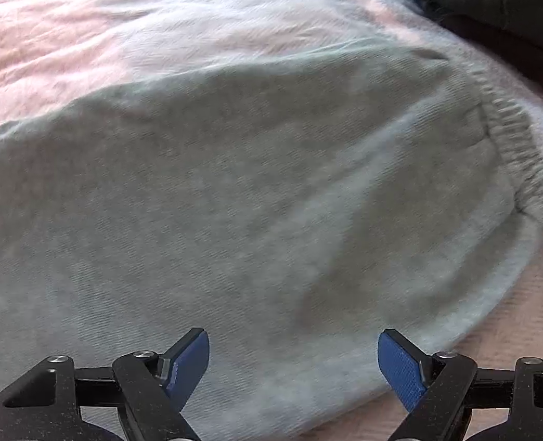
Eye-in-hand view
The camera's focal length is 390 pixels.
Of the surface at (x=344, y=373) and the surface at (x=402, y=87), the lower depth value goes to the surface at (x=344, y=373).
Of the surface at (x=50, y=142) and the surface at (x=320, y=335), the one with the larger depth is the surface at (x=50, y=142).
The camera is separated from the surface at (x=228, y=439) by 6.5 inches.
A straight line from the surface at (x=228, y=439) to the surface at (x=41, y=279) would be 5.5 inches long.
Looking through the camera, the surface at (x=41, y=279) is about 7.9 inches away.
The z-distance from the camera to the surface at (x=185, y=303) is 7.9 inches.
